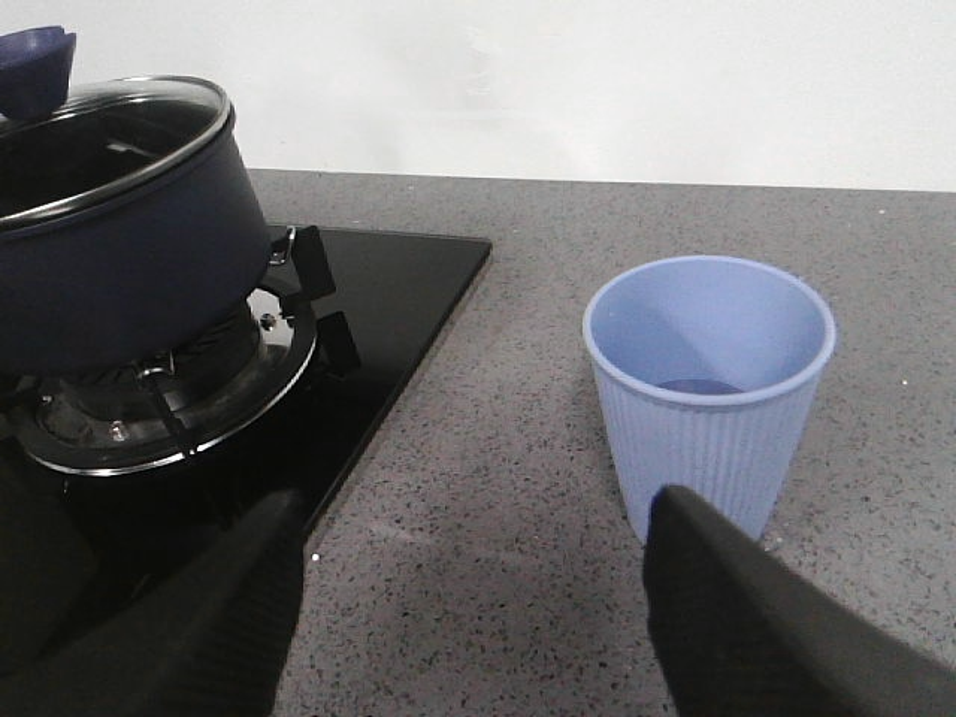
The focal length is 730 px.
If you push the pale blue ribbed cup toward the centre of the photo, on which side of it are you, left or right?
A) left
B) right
B

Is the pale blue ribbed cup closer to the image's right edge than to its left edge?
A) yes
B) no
A

